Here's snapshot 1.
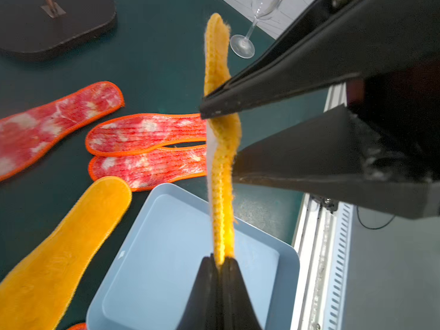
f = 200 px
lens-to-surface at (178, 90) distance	40.0 cm.
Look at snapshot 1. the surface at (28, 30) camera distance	31.4 cm.
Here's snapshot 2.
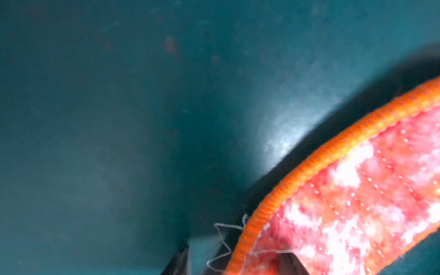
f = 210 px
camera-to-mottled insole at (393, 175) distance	7.5 cm.
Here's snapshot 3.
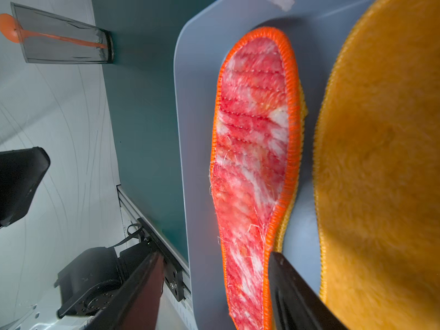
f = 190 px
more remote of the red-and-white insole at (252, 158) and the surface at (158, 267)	The red-and-white insole at (252, 158).
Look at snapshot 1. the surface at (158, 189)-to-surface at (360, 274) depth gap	11.4 cm.
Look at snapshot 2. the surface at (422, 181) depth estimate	7.4 cm.
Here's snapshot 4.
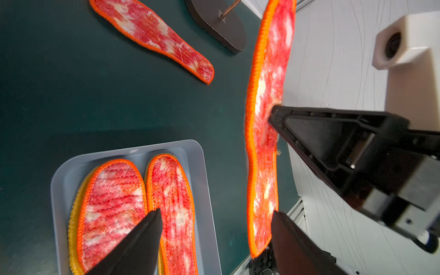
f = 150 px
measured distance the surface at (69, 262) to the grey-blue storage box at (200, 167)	18.3 cm.
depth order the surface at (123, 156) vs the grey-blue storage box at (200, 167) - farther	The grey-blue storage box at (200, 167).
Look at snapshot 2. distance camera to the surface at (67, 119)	6.8 cm.
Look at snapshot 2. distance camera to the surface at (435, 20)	6.0 cm.
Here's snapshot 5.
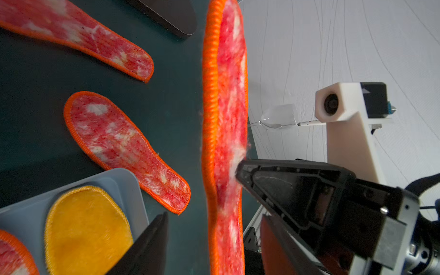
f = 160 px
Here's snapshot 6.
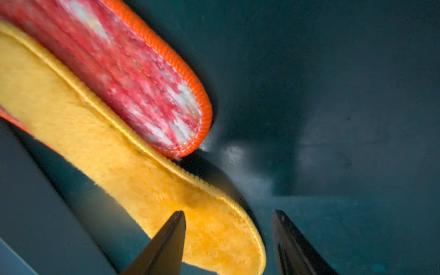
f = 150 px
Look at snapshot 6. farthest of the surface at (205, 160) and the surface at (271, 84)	The surface at (205, 160).
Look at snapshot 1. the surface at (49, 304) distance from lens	24.8 cm.
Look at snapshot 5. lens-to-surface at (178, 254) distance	28.9 cm.
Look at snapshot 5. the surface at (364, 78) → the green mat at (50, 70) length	68.1 cm.
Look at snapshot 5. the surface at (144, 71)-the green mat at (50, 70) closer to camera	The green mat at (50, 70).
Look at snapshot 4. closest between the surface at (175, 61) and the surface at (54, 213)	The surface at (54, 213).
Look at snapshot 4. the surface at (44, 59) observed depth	18.0 cm.
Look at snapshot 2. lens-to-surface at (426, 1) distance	5.8 cm.
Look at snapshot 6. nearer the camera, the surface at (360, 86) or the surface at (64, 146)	The surface at (360, 86).
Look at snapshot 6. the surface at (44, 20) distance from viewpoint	7.9 cm.
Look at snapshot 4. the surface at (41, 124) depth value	17.1 cm.
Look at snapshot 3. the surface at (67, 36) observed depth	32.1 cm.
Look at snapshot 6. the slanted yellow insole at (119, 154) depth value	10.3 cm.
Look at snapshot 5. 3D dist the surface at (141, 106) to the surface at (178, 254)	25.1 cm.
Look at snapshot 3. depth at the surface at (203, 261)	18.5 cm.
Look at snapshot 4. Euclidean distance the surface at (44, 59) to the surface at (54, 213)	16.3 cm.
